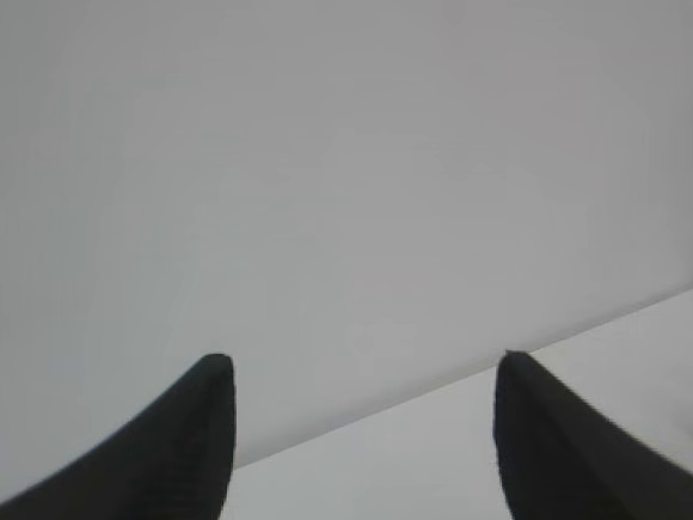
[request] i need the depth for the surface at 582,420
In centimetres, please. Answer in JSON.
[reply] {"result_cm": 9.0}
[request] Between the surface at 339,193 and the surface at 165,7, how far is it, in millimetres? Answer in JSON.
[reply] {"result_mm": 196}
